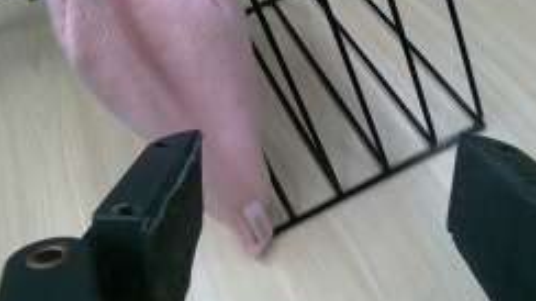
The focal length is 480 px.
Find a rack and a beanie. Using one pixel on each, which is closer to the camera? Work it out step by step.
Rack: at (365, 31), depth ≈ 34.5 cm
Beanie: at (146, 40), depth ≈ 18.5 cm
Depths: 18.5 < 34.5
Closer: beanie
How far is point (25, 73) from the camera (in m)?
0.42
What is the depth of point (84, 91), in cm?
38.7
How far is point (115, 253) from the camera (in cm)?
7.1
